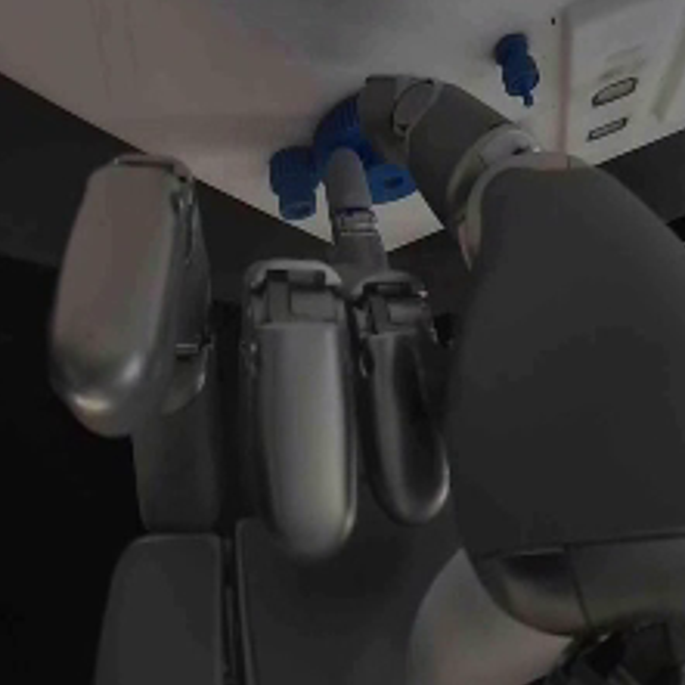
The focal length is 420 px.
What's the camera depth reading for the gear near (308, 168)? Write numbers in words.
Answer:
Sixteen centimetres
Calculate the distance from the gear near (308, 168) to point (354, 54). Write numbers in words.
Answer:
Five centimetres
Estimate the real-world distance between point (488, 63) and point (206, 13). Write numbers in words.
Answer:
Ten centimetres
What's nearer the camera in this picture, point (209, 17) or point (488, 63)?
Answer:
Point (209, 17)
